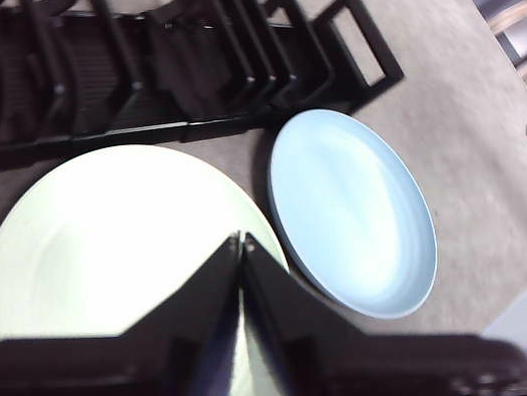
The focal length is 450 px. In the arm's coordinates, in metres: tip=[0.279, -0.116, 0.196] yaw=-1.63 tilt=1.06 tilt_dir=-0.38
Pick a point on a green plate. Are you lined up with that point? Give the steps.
Green plate: pixel (114, 236)
Spot straight below the gripper: (78, 377)
Error right in the image ≈ 0.005 m
Error up in the image ≈ 0.085 m
Image right, in the arm's axes = (cos(yaw), sin(yaw)) = (cos(-1.63), sin(-1.63)) = (-0.059, -0.998)
Image up, in the arm's axes = (-sin(yaw), cos(yaw)) = (0.998, -0.059)
Move = error right * image right + error up * image up = 0.005 * (-0.059, -0.998) + 0.085 * (0.998, -0.059) = (0.085, -0.010) m
New position = tip + move = (0.279, -0.116) + (0.085, -0.010) = (0.364, -0.126) m
Distance to move = sqrt(0.085^2 + (-0.010)^2) = 0.086 m
Lined up (within 0.02 m)? 0.086 >= 0.02, so no
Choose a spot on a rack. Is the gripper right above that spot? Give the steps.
Rack: pixel (144, 65)
Spot straight below the gripper: (78, 377)
Error right in the image ≈ 0.003 m
Error up in the image ≈ 0.235 m
Image right, in the arm's axes = (cos(yaw), sin(yaw)) = (cos(-1.63), sin(-1.63)) = (-0.059, -0.998)
Image up, in the arm's axes = (-sin(yaw), cos(yaw)) = (0.998, -0.059)
Move = error right * image right + error up * image up = 0.003 * (-0.059, -0.998) + 0.235 * (0.998, -0.059) = (0.234, -0.017) m
New position = tip + move = (0.279, -0.116) + (0.234, -0.017) = (0.513, -0.133) m
Distance to move = sqrt(0.234^2 + (-0.017)^2) = 0.235 m
Lined up (within 0.02 m)? 0.235 >= 0.02, so no
